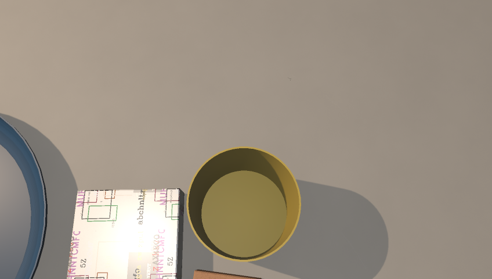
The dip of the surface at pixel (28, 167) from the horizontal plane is 25 deg.
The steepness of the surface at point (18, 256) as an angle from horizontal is 0 deg.
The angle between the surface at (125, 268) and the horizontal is 0 deg.
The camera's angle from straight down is 18 deg.
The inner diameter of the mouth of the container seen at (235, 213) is 7 centimetres.
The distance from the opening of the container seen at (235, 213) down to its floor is 6 centimetres.
